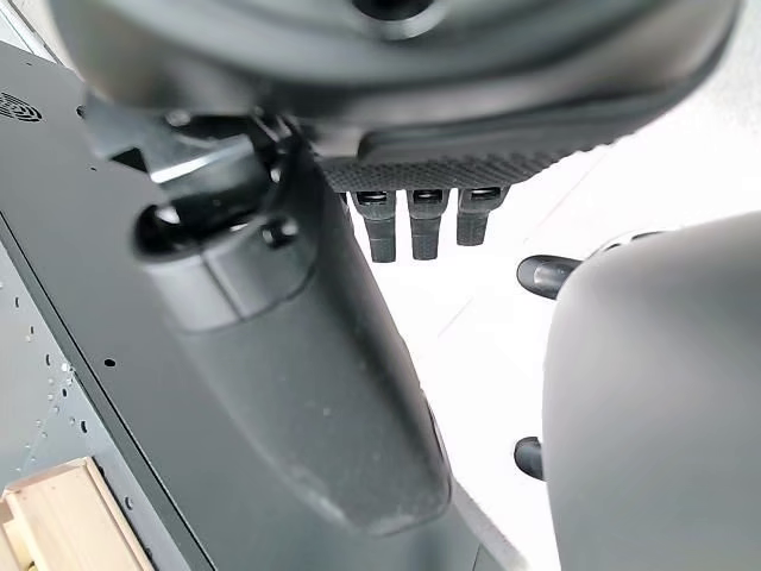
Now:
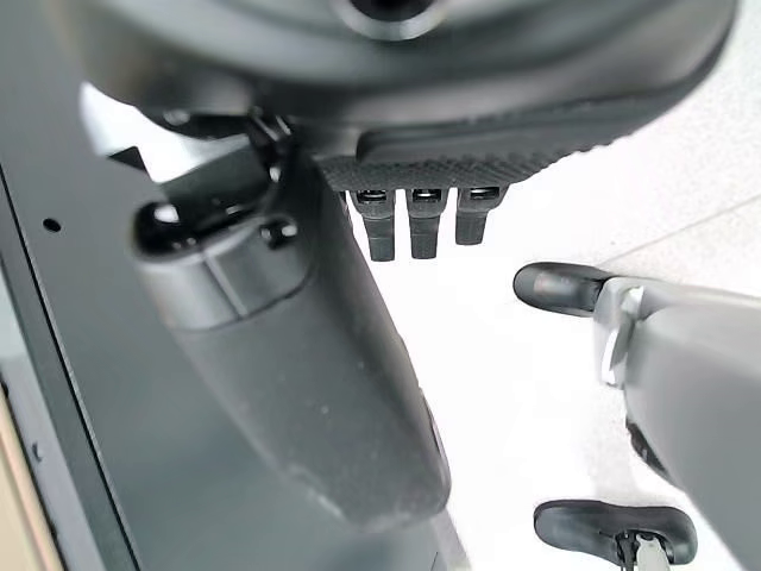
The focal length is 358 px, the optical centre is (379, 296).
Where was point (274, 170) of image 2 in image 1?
on the gripper
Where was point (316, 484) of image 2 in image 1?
on the gripper
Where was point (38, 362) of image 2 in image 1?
hidden
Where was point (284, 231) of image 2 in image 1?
on the gripper
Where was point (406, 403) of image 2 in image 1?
on the gripper
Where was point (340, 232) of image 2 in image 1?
on the gripper
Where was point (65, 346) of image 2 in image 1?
hidden
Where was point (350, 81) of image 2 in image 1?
on the gripper
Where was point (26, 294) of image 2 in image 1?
hidden
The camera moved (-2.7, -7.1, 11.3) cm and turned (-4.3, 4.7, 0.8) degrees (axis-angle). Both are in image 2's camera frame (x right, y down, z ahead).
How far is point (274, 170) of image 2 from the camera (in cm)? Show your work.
Match in image 1: it moves with the camera, so can't triangulate
Estimated depth ≈ 5.7 cm
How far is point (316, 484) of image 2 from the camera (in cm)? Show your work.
Match in image 1: it moves with the camera, so can't triangulate
Estimated depth ≈ 8.1 cm
